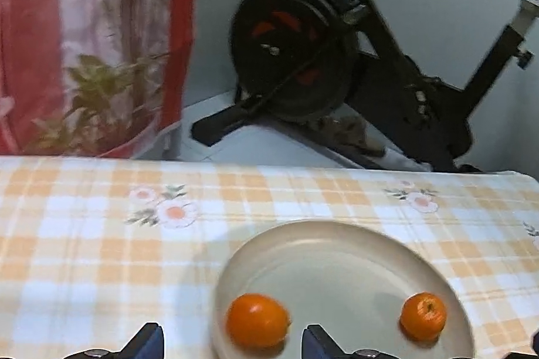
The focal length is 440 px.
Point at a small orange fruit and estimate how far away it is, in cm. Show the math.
Location: (257, 321)
Opposite edges: (226, 320), (290, 320)
Size in pixels = 290 − 226 = 64 px
Real size ≈ 4.2 cm
Distance = focal length × real size / size in pixels = 440 × 4.2 / 64 = 28.9 cm
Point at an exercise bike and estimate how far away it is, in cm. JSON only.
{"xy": [299, 64], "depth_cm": 127.0}
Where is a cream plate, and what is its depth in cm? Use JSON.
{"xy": [348, 278], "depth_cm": 34.2}
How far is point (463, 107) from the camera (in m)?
1.02
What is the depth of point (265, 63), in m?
1.35
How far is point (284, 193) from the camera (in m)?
0.43
